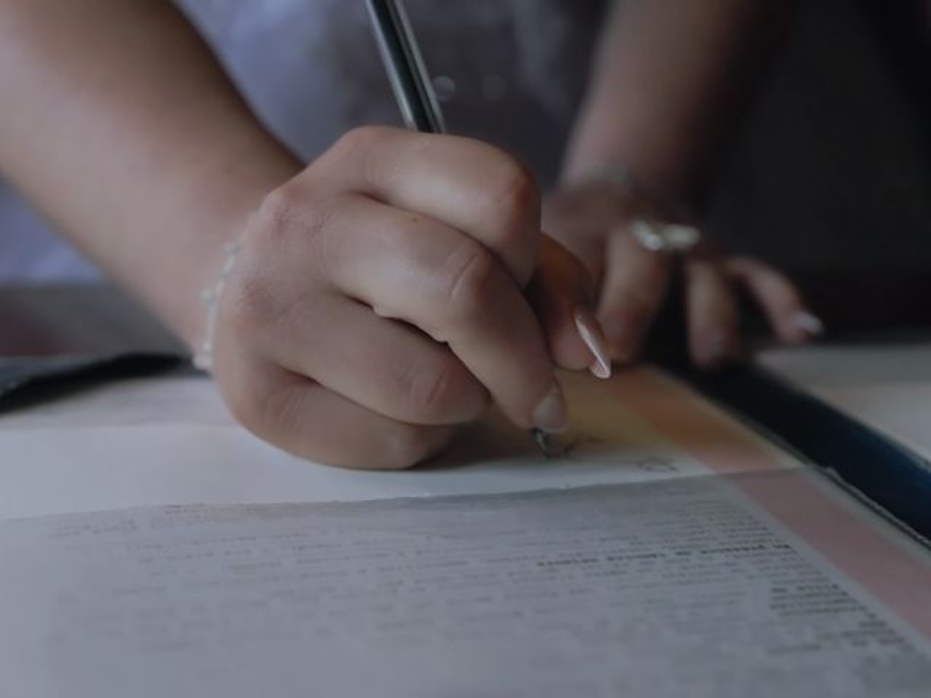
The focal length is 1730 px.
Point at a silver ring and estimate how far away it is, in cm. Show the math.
Position in the image: (665, 236)
Edges: (629, 229), (698, 242)
Apparent size = √((698 - 629)² + (242 - 229)²) = 70 px
Real size ≈ 2.2 cm
Distance = focal length × real size / apparent size = 1730 × 2.2 / 70 = 54.4 cm
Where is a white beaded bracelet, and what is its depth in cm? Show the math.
Position in the image: (214, 306)
Edges: (200, 368), (230, 243)
Apparent size = √((230 - 200)² + (368 - 243)²) = 129 px
Real size ≈ 3.1 cm
Distance = focal length × real size / apparent size = 1730 × 3.1 / 129 = 41.6 cm
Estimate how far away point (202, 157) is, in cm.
42.9
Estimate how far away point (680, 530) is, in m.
0.354
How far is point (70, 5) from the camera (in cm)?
45.4
